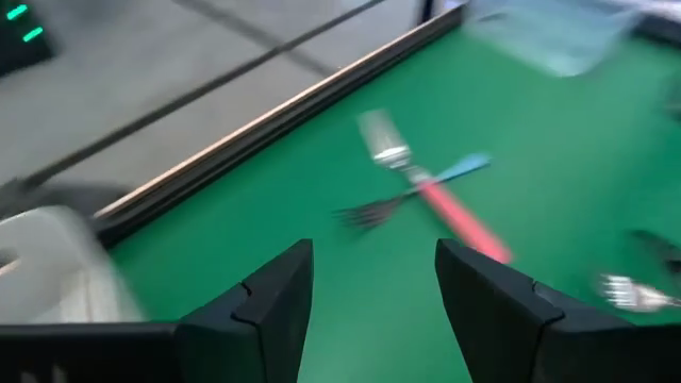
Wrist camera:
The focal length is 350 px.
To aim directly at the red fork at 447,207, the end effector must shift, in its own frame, down.
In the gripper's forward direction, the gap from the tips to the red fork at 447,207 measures 6.9 inches.
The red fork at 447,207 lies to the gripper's right.
